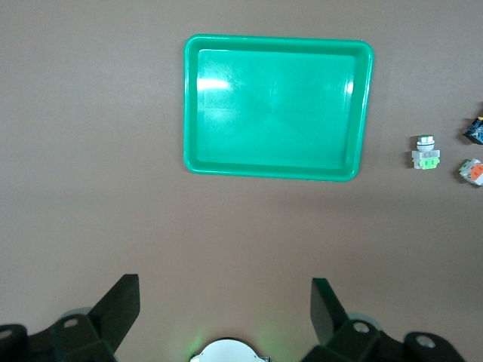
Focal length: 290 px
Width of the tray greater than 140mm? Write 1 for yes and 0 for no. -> 1
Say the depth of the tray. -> I'd estimate 560mm.
